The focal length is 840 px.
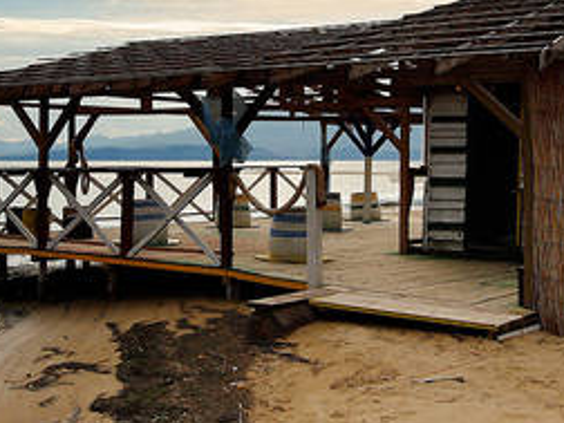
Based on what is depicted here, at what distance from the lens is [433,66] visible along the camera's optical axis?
28.3ft

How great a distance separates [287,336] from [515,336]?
7.48 ft

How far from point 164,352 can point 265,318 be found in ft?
4.12

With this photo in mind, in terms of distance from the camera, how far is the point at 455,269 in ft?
37.9

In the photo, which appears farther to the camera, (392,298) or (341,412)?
(392,298)

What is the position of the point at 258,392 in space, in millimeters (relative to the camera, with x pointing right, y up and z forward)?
(-194, -1513, 7274)

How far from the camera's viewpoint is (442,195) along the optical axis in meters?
13.2

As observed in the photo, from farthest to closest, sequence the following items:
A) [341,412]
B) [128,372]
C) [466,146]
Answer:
[466,146]
[128,372]
[341,412]

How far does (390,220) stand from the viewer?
19.7 meters

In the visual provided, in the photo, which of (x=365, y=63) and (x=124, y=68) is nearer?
(x=365, y=63)

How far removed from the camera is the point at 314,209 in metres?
10.2

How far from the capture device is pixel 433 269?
37.8 ft

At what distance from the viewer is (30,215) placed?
1474 centimetres

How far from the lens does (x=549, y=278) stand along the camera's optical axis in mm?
8164

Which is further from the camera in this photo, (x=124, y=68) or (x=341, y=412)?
(x=124, y=68)

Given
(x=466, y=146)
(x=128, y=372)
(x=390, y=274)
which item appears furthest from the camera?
(x=466, y=146)

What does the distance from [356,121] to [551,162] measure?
1138 centimetres

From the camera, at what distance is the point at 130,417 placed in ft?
23.8

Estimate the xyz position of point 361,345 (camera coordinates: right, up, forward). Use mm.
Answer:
(752, -1246, 8064)

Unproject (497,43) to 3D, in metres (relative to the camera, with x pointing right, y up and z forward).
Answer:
(2.16, 1.68, 8.30)

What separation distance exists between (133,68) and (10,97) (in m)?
2.41

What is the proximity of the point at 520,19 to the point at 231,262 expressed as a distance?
4888 millimetres

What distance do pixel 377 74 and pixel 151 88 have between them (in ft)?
12.6
